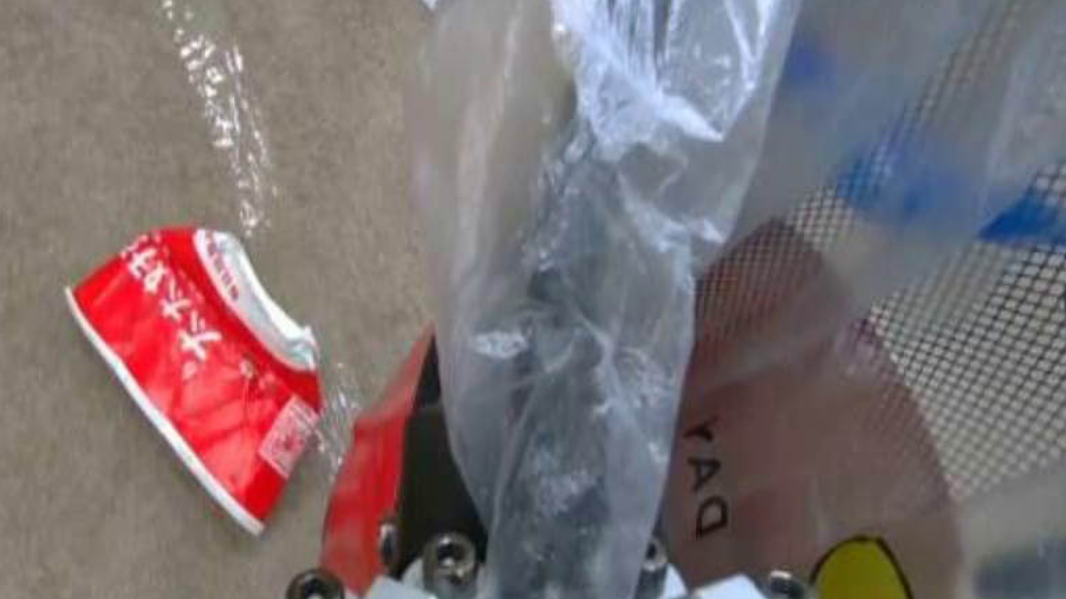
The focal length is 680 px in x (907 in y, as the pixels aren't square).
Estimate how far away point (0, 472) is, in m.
0.409
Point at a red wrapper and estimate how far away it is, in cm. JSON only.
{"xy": [182, 318], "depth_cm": 43.5}
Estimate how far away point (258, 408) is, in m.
0.435
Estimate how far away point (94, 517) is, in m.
0.419
